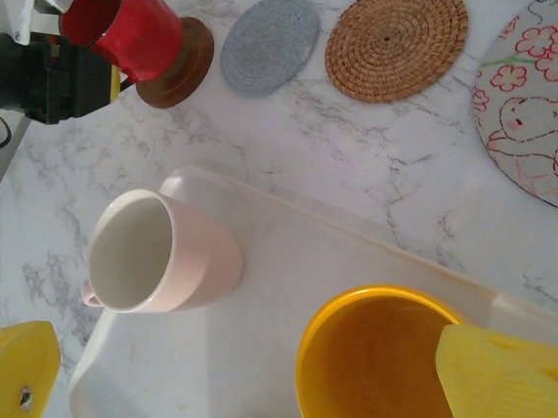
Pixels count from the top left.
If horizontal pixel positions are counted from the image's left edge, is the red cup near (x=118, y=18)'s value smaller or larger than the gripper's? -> Smaller.
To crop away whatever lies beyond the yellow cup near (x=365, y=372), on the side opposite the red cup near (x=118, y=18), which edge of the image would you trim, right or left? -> Right.
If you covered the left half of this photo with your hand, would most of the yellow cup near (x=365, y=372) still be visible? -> Yes.
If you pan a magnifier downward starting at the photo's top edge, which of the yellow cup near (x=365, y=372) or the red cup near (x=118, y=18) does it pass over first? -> The red cup.
